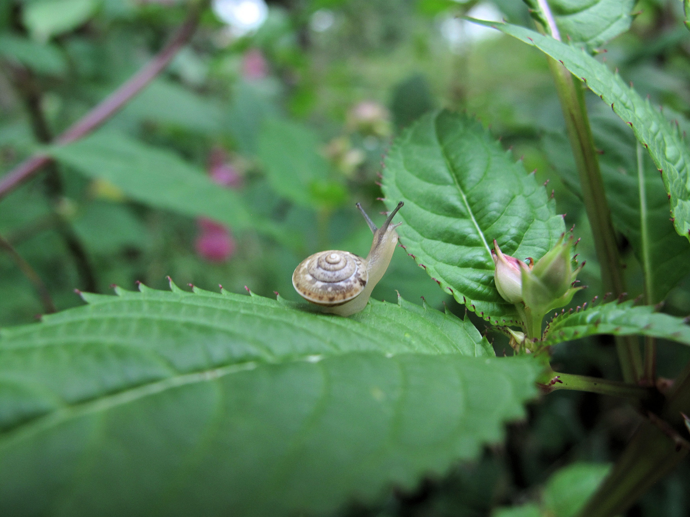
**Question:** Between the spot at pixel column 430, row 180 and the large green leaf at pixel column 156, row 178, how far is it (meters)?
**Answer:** They're about 0.113 m apart.

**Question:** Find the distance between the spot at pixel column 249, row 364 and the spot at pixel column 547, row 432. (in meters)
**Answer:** Best guess: 0.154 m.

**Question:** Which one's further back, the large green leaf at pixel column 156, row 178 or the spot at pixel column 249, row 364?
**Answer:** The large green leaf at pixel column 156, row 178 is more distant.

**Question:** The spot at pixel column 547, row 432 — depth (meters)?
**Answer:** The depth is 0.195 m.

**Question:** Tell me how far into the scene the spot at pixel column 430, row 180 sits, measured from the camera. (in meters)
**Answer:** Estimated at 0.106 m.

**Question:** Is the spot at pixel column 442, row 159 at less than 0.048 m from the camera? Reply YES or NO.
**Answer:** NO

